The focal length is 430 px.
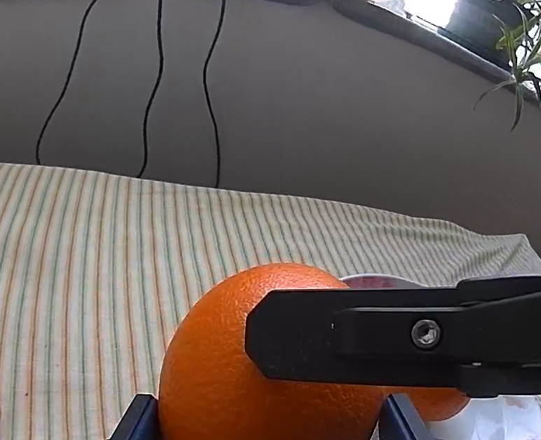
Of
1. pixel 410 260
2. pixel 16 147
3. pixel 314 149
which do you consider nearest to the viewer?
pixel 410 260

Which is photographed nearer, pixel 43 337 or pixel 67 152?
pixel 43 337

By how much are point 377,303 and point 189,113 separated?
0.459 metres

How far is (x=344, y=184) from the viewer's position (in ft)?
2.039

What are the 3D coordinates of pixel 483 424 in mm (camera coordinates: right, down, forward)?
(143, 130, 237)

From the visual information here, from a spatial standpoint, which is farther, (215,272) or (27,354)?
(215,272)

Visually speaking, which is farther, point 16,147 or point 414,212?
point 414,212

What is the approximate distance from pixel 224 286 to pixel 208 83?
416 mm

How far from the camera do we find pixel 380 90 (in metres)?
0.539

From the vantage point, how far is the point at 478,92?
22.36 inches

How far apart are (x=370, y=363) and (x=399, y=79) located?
53.1 centimetres

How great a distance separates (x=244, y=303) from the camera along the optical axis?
103mm

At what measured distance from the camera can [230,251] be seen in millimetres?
316

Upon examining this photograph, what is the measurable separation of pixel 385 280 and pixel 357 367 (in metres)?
0.236

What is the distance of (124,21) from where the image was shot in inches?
16.09

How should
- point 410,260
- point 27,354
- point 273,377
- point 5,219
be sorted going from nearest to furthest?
point 273,377
point 27,354
point 5,219
point 410,260

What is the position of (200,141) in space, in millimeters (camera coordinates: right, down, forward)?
(-86, -98, 527)

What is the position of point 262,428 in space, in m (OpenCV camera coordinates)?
(-0.002, 0.044, 0.085)

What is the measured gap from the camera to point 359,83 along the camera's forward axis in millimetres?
529

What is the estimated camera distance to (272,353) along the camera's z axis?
3.23 inches

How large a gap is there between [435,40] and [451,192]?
265 mm

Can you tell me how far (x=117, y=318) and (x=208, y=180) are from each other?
14.05 inches

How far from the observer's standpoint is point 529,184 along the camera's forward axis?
0.702 m
